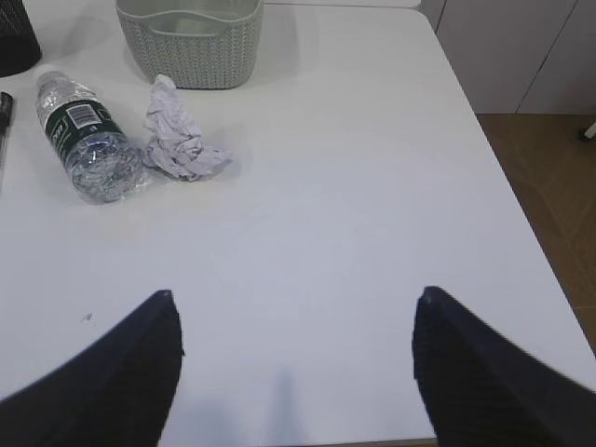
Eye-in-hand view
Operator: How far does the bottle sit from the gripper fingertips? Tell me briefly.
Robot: 0.331 m, roughly.
